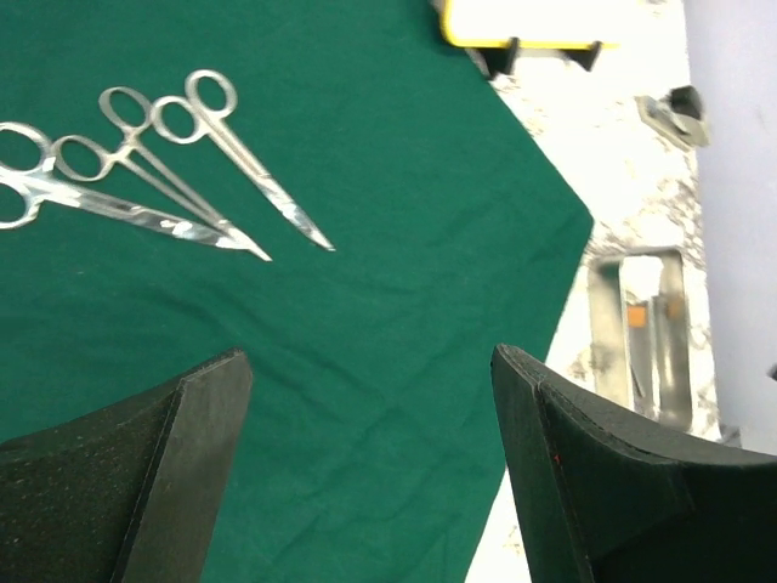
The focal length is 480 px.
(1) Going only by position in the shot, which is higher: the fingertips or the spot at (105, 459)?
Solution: the fingertips
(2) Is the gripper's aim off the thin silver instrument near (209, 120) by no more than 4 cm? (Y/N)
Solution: N
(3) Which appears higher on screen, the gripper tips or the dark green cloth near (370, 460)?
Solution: the gripper tips
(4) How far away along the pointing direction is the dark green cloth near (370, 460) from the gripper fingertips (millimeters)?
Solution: 52
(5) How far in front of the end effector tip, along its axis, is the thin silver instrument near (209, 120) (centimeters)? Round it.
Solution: 19
